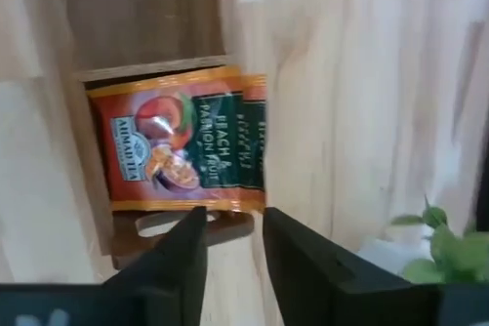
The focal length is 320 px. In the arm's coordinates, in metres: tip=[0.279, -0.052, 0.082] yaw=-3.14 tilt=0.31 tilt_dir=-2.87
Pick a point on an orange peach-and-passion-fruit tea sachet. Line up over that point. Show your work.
Orange peach-and-passion-fruit tea sachet: at (181, 121)
Where the gripper would land: (203, 181)
Error right in the image ≈ -0.008 m
Error up in the image ≈ 0.027 m
Image right, in the arm's axes = (cos(yaw), sin(yaw)) = (cos(-3.14), sin(-3.14)) = (-1.000, -0.002)
Image up, in the arm's axes = (-sin(yaw), cos(yaw)) = (0.002, -1.000)
Move = error right × image right + error up × image up = -0.008 × (-1.000, -0.002) + 0.027 × (0.002, -1.000) = (0.008, -0.027) m
New position = tip + move = (0.279, -0.052) + (0.008, -0.027) = (0.287, -0.079) m
Distance to move = √(0.008² + (-0.027)²) = 0.028 m
Lined up before the move (within 0.02 m)? 0.028 ≥ 0.02, so no
